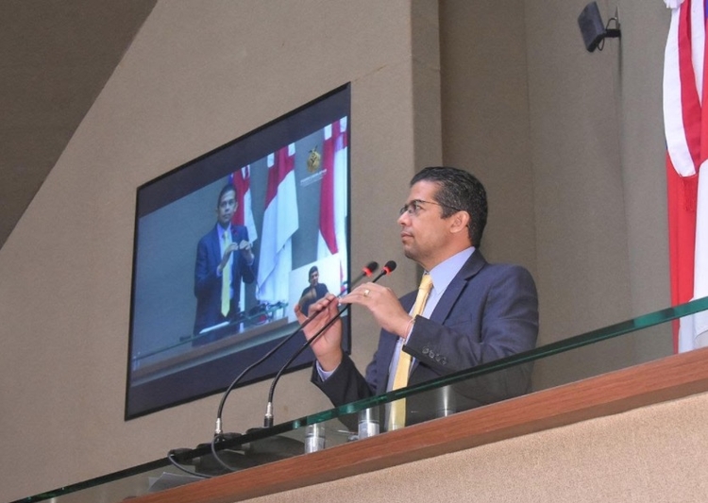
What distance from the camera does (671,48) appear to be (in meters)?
5.45

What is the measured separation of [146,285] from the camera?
30.5 feet

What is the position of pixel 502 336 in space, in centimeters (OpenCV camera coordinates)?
(32, 18, 480)

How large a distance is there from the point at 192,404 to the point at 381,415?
5.51 m

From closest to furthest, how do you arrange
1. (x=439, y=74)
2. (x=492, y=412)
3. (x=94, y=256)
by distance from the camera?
(x=492, y=412)
(x=439, y=74)
(x=94, y=256)

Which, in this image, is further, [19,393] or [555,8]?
[19,393]

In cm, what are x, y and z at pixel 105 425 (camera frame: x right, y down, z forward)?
(-103, 72, 923)

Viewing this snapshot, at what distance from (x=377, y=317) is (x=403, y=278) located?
2296mm

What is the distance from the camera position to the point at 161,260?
9.20 meters

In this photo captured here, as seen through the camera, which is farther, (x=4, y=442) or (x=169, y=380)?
(x=4, y=442)

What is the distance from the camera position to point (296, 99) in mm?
8258

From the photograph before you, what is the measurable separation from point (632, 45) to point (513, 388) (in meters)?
4.37

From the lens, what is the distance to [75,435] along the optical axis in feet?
31.3

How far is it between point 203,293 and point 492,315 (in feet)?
12.2

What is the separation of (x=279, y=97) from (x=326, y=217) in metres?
0.96

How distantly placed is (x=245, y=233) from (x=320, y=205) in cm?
72

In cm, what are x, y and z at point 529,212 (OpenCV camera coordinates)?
(65, -14, 827)

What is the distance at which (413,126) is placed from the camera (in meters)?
7.29

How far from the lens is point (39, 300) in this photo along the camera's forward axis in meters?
10.6

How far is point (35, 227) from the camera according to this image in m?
11.1

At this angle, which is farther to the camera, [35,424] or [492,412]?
[35,424]

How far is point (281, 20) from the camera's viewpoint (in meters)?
8.67

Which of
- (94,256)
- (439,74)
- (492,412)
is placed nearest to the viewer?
(492,412)
